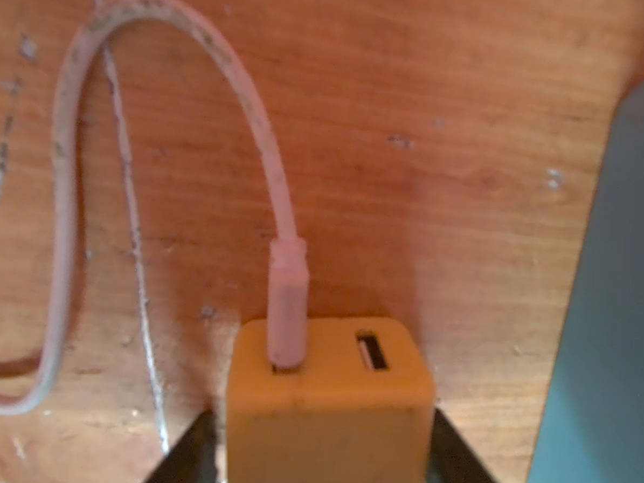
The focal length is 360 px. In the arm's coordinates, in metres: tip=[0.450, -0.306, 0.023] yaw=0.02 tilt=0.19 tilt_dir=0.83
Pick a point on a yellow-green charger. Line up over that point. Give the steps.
Yellow-green charger: pixel (326, 464)
Going straight down, the gripper lands at: (312, 427)
Offset right in the picture ≈ 0.000 m
Offset up in the picture ≈ 0.016 m, after correcting for the viewing angle (in raw pixels, the point is below the landing spot)
Picture right, in the arm's axes = (cos(yaw), sin(yaw)) = (cos(0.02), sin(0.02)) = (1.000, 0.020)
Picture up, in the arm's axes = (-sin(yaw), cos(yaw)) = (-0.020, 1.000)
Move = offset right * picture right + offset up * picture up = 0.000 * (1.000, 0.020) + 0.016 * (-0.020, 1.000) = (0.000, 0.016) m
New position = tip + move = (0.450, -0.306) + (0.000, 0.016) = (0.450, -0.290) m
Distance to move = sqrt(0.000^2 + 0.016^2) = 0.016 m
Lined up before moving (within 0.02 m)? 0.016 < 0.02, so yes
